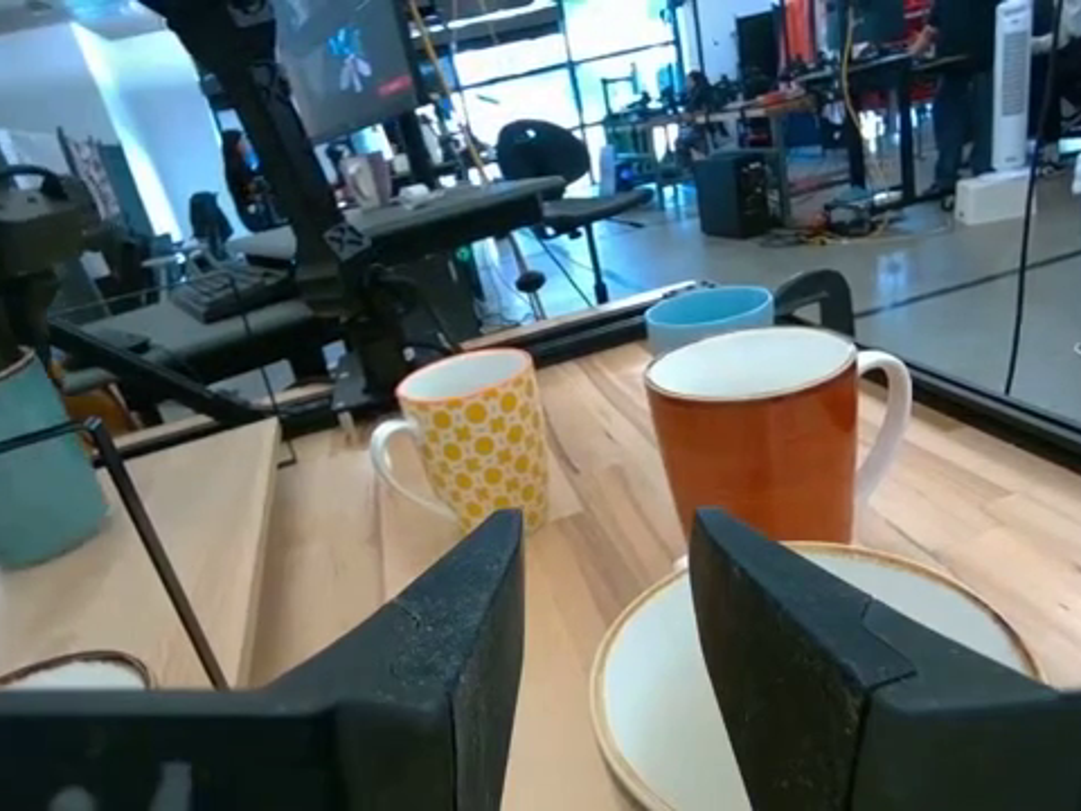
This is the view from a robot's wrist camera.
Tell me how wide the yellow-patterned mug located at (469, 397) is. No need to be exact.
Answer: around 10 cm
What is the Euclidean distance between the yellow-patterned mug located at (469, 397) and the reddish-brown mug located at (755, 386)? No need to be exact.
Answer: around 17 cm
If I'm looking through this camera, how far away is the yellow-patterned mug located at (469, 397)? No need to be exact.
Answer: around 42 cm
